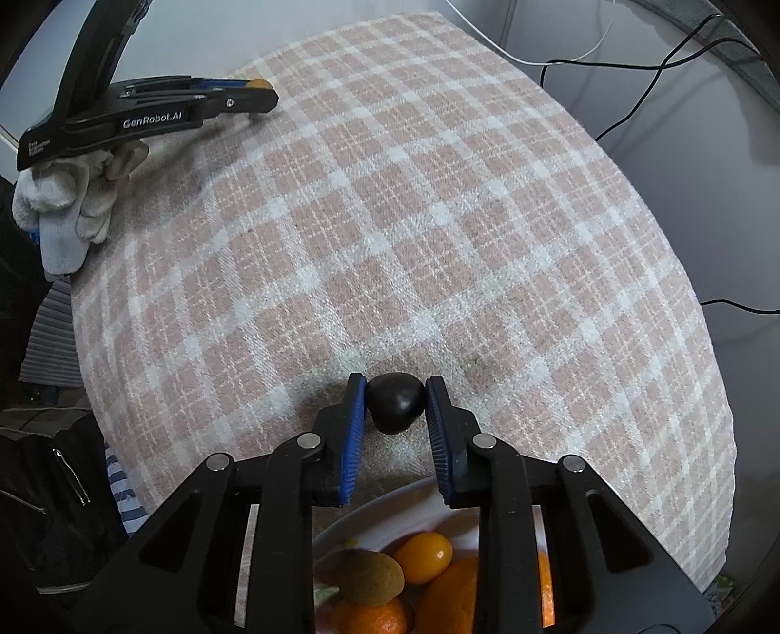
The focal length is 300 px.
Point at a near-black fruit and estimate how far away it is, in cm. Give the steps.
Pixel: (396, 395)
Opposite edges: (370, 412), (424, 388)
Size in pixels = √((424 − 370)² + (412 − 388)²) = 59 px
Real size ≈ 2.3 cm
Depth = focal length × real size / size in pixels = 300 × 2.3 / 59 = 11.7 cm
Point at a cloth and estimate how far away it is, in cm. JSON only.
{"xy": [418, 214], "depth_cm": 15.6}
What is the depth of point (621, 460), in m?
0.123
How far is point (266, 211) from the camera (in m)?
0.158
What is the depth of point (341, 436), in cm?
8.1
